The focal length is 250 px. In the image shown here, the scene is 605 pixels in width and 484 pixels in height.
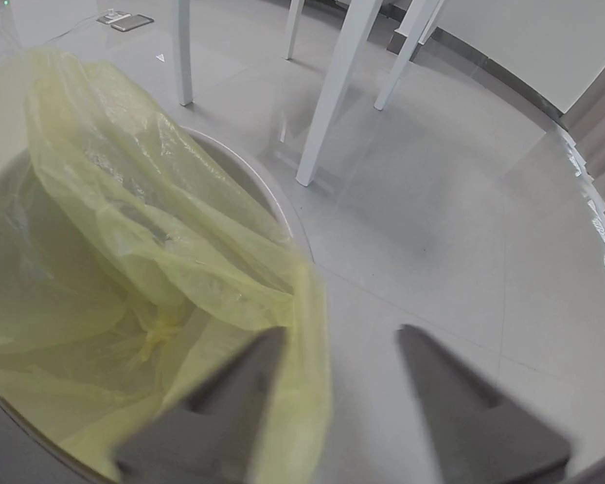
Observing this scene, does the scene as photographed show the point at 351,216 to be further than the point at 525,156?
No

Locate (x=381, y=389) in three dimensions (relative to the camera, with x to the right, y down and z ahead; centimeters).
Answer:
(10.1, 20.7, 31.9)

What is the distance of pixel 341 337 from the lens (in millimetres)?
345

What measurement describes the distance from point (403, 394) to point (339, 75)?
0.435 m

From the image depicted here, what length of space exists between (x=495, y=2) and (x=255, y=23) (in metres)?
1.445

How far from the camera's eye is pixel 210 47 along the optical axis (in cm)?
62.1

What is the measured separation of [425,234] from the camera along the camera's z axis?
44.9 centimetres

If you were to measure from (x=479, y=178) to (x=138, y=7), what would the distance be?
1.484 m

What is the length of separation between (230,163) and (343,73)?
206 mm

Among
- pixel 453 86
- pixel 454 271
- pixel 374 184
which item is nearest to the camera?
pixel 454 271

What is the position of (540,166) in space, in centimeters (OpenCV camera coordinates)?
(96.0, -27.5, 71.6)

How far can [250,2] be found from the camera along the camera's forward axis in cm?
88.5

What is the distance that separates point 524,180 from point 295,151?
770mm

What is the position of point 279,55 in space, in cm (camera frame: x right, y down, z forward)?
(-8.9, -57.5, 66.1)

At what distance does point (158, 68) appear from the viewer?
1.750 ft

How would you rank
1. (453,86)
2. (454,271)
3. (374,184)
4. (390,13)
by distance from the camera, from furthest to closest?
(390,13)
(453,86)
(374,184)
(454,271)

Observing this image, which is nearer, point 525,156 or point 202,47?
point 202,47

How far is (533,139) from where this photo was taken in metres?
0.829

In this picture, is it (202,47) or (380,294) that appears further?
(202,47)

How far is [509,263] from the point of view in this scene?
1.494ft

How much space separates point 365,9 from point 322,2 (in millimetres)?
1397

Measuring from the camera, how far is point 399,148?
55.4 centimetres

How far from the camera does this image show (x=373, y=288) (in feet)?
1.262
